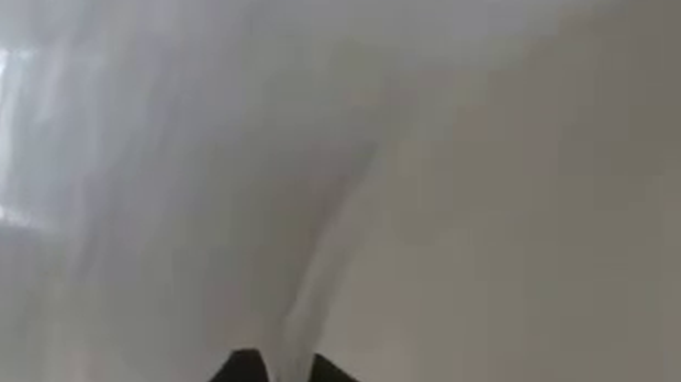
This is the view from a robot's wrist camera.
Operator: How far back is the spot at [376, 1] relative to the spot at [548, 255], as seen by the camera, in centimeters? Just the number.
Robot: 3.6
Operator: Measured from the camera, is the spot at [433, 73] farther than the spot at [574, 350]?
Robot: yep
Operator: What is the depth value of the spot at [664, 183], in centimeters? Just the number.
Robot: 14.5
